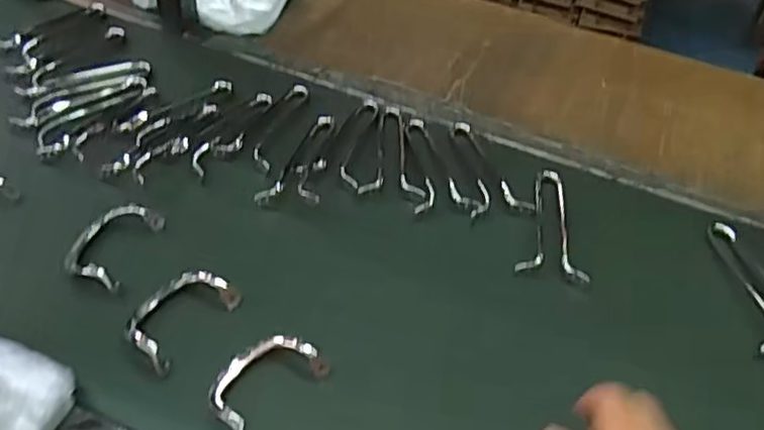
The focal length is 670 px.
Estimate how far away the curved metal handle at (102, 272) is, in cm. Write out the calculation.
Opposite edges: (140, 205), (86, 278)
True size ≈ 8.7 cm
Size in pixels = √((140 − 86)² + (278 − 205)²) = 91 px
Depth = focal length × true size / size in pixels = 670 × 8.7 / 91 = 64.1 cm
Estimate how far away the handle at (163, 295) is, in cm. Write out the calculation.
Opposite edges: (141, 352), (220, 276)
True size ≈ 9.7 cm
Size in pixels = √((220 − 141)² + (352 − 276)²) = 110 px
Depth = focal length × true size / size in pixels = 670 × 9.7 / 110 = 59.1 cm
